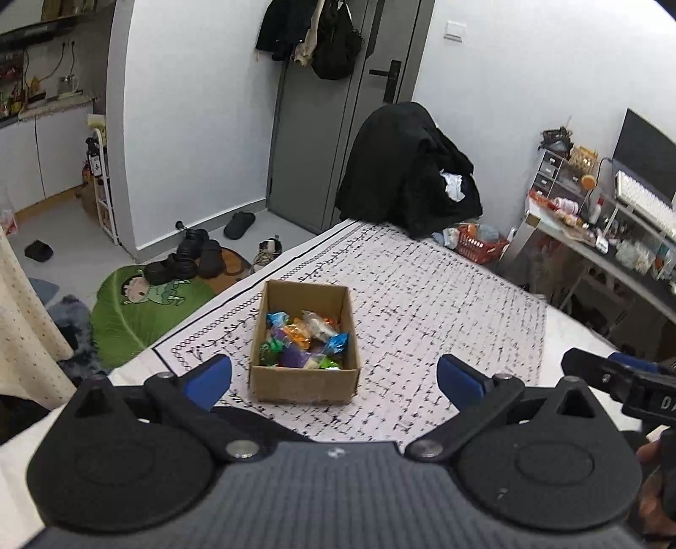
green mat position in the image = (x=143, y=304)
black-and-white patterned cloth in view = Yes
small brown cardboard box (x, y) = (x=304, y=382)
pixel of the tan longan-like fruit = Tan longan-like fruit not found
sensor-to-spot at pixel (x=377, y=202) distance (millimeters) = 931
